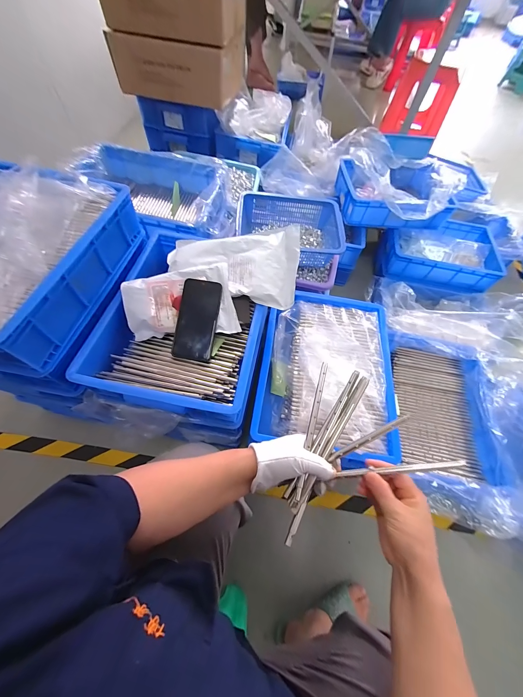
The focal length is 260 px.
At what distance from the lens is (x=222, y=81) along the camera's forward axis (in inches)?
36.43

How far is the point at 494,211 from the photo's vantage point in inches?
52.55

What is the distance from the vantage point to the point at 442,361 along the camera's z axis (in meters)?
0.80

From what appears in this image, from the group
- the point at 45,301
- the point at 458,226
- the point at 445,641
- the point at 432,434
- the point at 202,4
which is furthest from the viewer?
the point at 458,226

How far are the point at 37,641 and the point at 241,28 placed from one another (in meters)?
1.54

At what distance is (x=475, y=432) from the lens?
2.276 ft

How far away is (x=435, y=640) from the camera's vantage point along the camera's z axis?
248mm

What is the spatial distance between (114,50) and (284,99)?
68.5cm

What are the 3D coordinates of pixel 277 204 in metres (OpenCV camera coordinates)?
(0.067, -0.604, 1.085)

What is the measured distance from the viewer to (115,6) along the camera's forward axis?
0.80 m

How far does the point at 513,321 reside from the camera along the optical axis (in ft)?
2.59

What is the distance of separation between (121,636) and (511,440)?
79.5cm

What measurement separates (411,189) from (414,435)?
108.1 cm

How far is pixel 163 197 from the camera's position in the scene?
2.791 feet

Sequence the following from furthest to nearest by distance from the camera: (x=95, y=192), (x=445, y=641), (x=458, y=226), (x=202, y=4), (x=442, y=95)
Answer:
(x=442, y=95) → (x=458, y=226) → (x=202, y=4) → (x=95, y=192) → (x=445, y=641)

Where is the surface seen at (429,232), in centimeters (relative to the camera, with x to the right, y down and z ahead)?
(71.8, -49.6, 110.3)

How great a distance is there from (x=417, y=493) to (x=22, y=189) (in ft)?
2.29

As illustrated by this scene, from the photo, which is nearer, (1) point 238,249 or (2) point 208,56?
(1) point 238,249

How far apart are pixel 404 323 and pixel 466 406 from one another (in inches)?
12.84

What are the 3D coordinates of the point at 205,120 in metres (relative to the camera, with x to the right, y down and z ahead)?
(-0.228, -0.932, 1.054)

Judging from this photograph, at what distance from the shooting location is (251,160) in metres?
1.17

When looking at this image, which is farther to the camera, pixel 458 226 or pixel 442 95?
pixel 442 95

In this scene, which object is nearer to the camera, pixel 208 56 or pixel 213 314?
pixel 213 314
